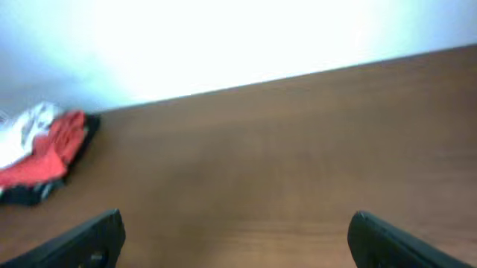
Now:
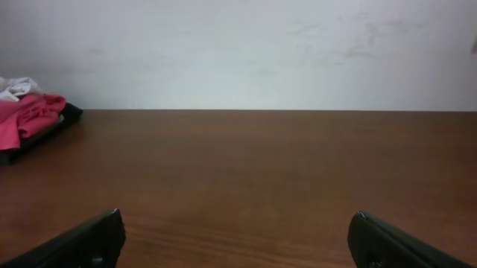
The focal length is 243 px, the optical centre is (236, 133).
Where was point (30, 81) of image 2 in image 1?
[47, 106]
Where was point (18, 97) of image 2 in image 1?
[46, 128]
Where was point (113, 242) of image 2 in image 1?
on the gripper
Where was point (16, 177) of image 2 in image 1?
[76, 197]
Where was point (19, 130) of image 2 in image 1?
[61, 158]
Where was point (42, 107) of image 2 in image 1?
[68, 130]
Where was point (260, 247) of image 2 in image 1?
[290, 229]
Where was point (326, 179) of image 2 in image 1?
[337, 153]
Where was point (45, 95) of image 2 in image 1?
[65, 117]
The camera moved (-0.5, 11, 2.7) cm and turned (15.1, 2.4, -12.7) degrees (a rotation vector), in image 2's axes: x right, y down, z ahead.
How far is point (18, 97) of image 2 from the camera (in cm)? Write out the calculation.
Same point in image 1: (46, 128)
Lens distortion: small
Without the rotation = (46, 128) rotated by (-15.1, -2.4, 12.7) degrees = (27, 148)
Disparity in y = 148 - 97 = 51 px
Pixels from centre = 148 - 133 = 15 px
Depth = (focal length · move down - pixels from centre · move ahead) / disparity = (243 · 11 - 15 · 2.7) / 51 = (2673 - 40.5) / 51 = 2632.5 / 51 = 51.6 cm
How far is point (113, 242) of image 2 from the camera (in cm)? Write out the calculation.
Same point in image 1: it moves with the camera, so can't triangulate
Estimated depth ≈ 8.7 cm
